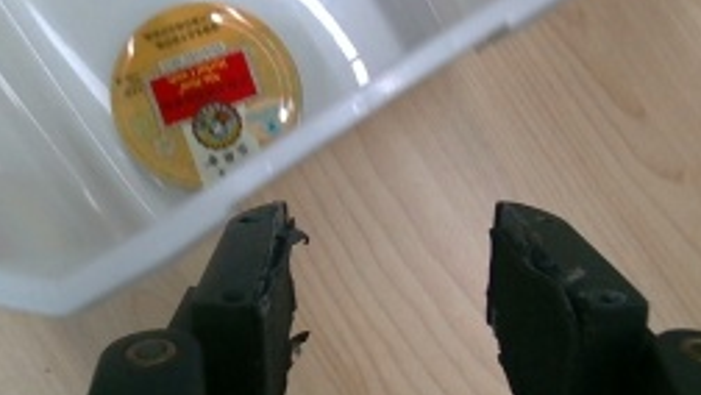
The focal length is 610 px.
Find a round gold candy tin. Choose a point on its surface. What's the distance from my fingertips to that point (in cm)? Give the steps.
Where the fingertips would meet: at (391, 254), depth ≈ 11.2 cm
Round gold candy tin: at (204, 76), depth ≈ 23.5 cm
Forward = object depth - fingertip depth = 23.5 - 11.2 = 12.3 cm
Right of the fingertips ≈ -6.3 cm
Down from the fingertips ≈ -6.2 cm
Straight-line distance = √(forward² + right² + down²) = √(12.3² + (-6.3)² + (-6.2)²) = 15.1 cm
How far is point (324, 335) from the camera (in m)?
0.253
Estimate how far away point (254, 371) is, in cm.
7.4
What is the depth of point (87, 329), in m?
0.244
